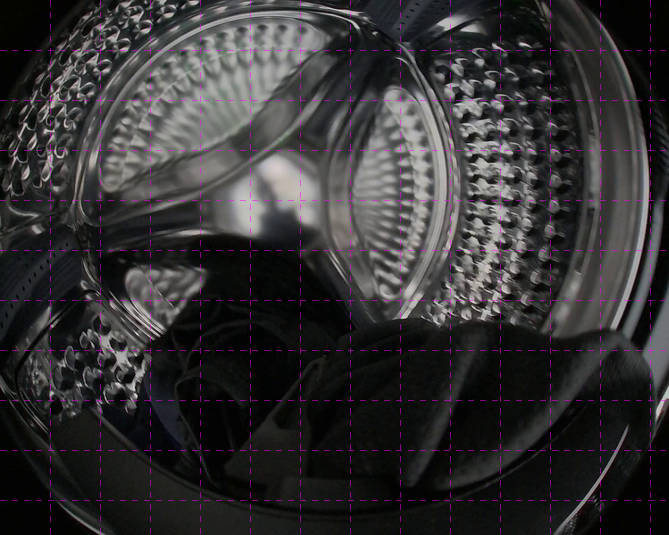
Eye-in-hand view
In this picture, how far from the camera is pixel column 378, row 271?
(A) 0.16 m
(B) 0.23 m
B
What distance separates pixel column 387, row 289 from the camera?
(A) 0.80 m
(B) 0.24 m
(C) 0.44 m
B
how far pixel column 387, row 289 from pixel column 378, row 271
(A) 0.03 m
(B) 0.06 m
A
